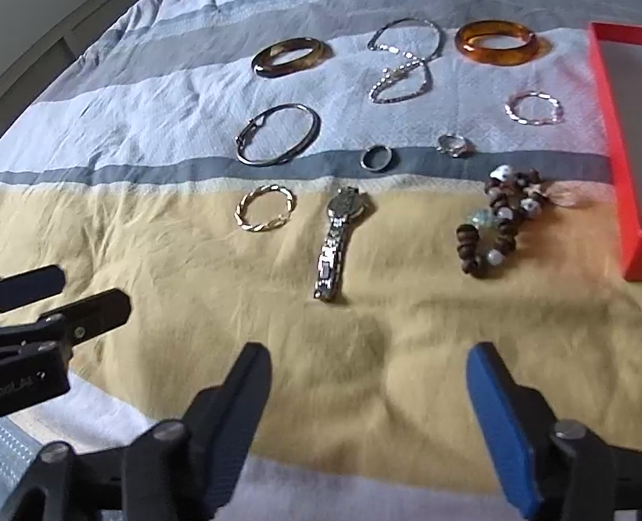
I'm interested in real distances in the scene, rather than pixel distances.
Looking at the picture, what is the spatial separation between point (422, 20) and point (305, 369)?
1.159ft

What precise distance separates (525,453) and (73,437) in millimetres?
269

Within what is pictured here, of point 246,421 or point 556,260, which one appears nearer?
point 246,421

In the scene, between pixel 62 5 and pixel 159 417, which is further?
pixel 62 5

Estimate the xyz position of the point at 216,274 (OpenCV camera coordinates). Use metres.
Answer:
(-0.064, 0.009, 0.248)

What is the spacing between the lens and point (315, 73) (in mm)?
352

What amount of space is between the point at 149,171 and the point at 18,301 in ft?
0.636

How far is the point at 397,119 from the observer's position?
277mm

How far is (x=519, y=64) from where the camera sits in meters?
0.278

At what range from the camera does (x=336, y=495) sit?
0.155 m

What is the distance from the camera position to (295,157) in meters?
0.290

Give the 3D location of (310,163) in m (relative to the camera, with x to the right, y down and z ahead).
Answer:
(-0.008, -0.067, 0.281)

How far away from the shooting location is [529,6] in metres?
0.331

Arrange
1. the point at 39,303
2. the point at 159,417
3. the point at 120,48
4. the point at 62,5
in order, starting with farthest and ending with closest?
the point at 62,5, the point at 120,48, the point at 39,303, the point at 159,417

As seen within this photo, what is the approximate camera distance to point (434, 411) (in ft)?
0.539

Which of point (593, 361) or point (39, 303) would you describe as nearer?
point (593, 361)

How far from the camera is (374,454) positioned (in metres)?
0.160

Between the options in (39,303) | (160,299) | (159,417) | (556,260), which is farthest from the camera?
(39,303)

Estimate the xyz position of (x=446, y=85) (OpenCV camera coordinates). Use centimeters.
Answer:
(9.3, -13.4, 28.6)

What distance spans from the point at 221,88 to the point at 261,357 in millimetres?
372

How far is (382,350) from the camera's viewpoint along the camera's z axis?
0.620 feet

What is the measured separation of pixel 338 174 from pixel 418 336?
0.127 meters

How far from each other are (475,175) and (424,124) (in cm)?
6.1
